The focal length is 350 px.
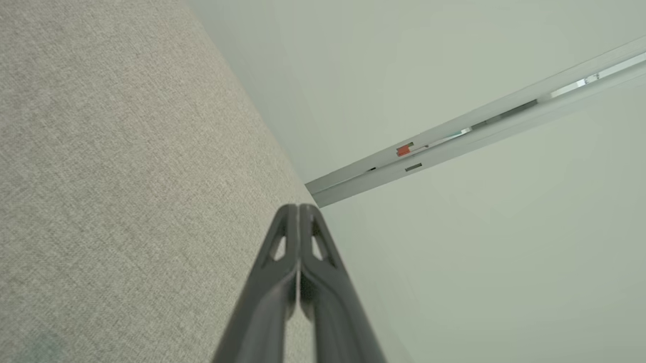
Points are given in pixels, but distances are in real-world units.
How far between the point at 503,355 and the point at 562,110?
28.36 inches

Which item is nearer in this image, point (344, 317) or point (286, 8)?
point (344, 317)

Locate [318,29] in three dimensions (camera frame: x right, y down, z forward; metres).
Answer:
(-0.010, -0.280, 0.659)

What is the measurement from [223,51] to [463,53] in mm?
448

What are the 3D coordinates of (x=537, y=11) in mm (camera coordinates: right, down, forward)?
(353, -280, 619)

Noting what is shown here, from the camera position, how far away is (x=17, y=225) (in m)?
0.134

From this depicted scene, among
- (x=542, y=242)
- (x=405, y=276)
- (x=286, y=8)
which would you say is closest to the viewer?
(x=286, y=8)

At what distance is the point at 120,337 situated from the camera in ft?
0.508

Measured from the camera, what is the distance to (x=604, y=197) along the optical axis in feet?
2.515

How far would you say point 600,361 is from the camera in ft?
3.305

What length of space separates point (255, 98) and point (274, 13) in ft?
0.537

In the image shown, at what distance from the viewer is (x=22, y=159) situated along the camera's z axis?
0.146 meters

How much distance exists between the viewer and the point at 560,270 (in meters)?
0.867

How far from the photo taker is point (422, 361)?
108.1cm

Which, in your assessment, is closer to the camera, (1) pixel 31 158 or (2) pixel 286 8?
(1) pixel 31 158

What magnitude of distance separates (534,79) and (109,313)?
2.441 feet

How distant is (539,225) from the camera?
2.665ft

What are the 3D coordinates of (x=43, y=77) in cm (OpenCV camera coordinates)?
(-14.9, -5.6, 17.1)

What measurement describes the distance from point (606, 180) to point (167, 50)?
839 mm

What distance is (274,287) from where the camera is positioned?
0.073m

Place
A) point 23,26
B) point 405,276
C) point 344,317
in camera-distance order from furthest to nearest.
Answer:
point 405,276
point 23,26
point 344,317

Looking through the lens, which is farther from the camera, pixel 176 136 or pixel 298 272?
pixel 176 136

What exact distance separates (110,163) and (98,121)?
0.089 feet
